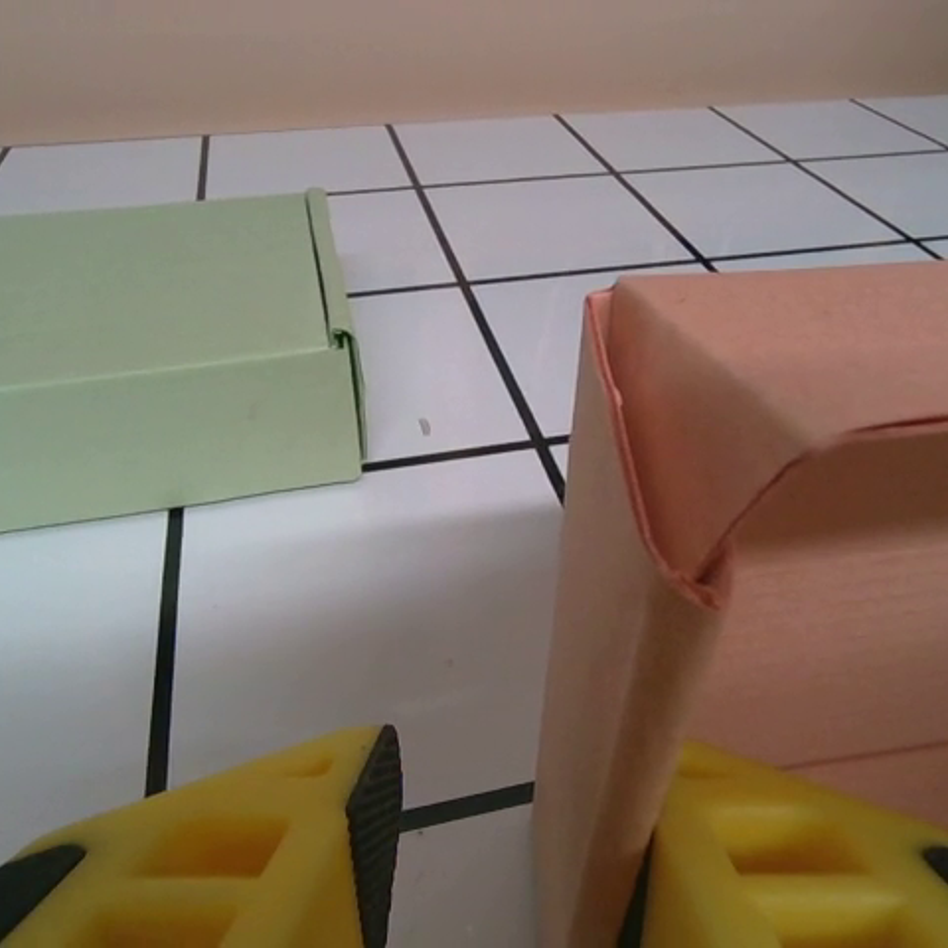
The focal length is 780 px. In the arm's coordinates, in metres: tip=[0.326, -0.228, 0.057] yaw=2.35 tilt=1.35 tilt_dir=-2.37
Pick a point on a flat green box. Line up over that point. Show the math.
Flat green box: at (79, 376)
Spot straight below the gripper: (487, 933)
Error right in the picture ≈ -0.093 m
Error up in the picture ≈ 0.098 m
Picture right, in the arm's axes = (cos(yaw), sin(yaw)) = (cos(2.35), sin(2.35)) = (-0.703, 0.711)
Picture up, in the arm's axes = (-sin(yaw), cos(yaw)) = (-0.711, -0.703)
Move = error right * picture right + error up * picture up = -0.093 * (-0.703, 0.711) + 0.098 * (-0.711, -0.703) = (-0.004, -0.135) m
Target = tip + move = (0.326, -0.228) + (-0.004, -0.135) = (0.322, -0.363) m
Distance to move = sqrt((-0.004)^2 + (-0.135)^2) = 0.135 m
Lined up before the move (within 0.02 m)? 0.135 >= 0.02, so no
